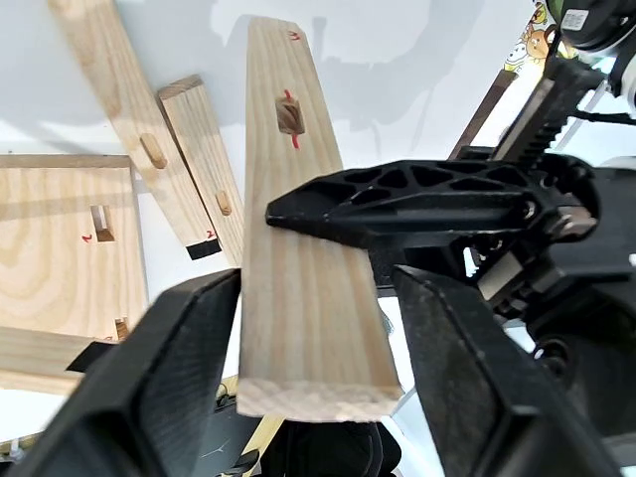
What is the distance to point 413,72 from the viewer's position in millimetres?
363

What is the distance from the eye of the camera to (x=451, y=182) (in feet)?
0.35

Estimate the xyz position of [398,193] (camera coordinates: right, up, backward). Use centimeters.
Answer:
(2.8, 2.2, -10.4)

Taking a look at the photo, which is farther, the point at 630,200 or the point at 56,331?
the point at 56,331

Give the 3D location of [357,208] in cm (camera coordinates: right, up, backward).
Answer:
(1.4, 1.7, -10.4)

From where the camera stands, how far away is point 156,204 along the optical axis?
292 millimetres

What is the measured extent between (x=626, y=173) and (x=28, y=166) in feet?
1.12

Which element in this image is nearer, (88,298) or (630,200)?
(630,200)

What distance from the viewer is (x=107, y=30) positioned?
7.44 inches

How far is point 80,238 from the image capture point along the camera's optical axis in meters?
0.25

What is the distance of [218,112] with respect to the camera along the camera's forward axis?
0.27 m

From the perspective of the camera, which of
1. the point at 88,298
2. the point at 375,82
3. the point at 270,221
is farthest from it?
the point at 375,82

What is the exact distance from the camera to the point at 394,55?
1.098ft

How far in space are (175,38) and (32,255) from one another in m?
0.20

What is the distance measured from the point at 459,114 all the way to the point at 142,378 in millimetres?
526

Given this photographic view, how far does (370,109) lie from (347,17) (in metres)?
0.10

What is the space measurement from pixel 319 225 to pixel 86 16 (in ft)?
0.69

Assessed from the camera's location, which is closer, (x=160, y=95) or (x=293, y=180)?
(x=293, y=180)

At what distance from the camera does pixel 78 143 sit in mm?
231

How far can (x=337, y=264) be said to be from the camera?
0.10m

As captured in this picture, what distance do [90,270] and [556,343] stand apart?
332 millimetres

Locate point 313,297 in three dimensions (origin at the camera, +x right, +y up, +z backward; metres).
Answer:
(-0.001, -0.013, -0.094)

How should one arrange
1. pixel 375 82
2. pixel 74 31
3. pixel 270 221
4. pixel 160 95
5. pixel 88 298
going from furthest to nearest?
pixel 375 82 → pixel 88 298 → pixel 160 95 → pixel 74 31 → pixel 270 221
